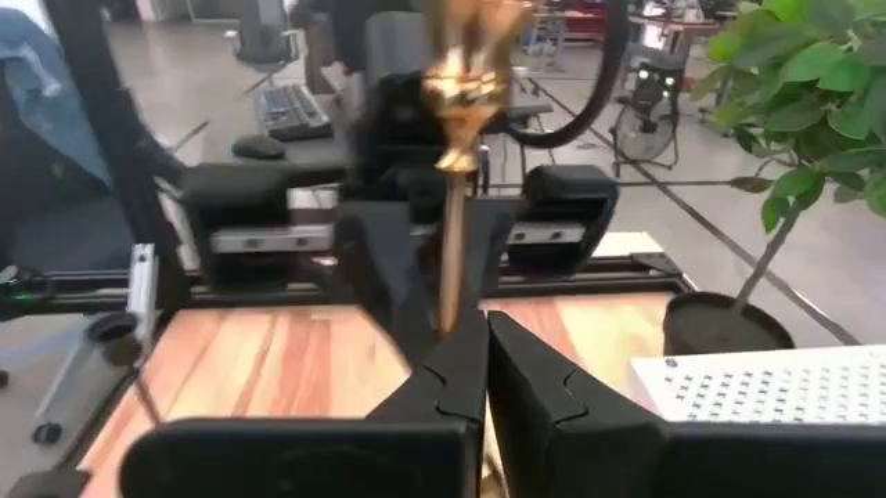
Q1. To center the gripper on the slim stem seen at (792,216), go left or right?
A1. right

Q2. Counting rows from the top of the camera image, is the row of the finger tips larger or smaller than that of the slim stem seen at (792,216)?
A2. larger

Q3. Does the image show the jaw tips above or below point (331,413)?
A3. above

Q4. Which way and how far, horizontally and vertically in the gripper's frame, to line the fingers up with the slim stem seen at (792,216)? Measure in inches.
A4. right: 10.5 inches; down: 1.7 inches

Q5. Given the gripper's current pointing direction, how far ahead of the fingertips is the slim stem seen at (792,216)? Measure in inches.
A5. 9.8 inches

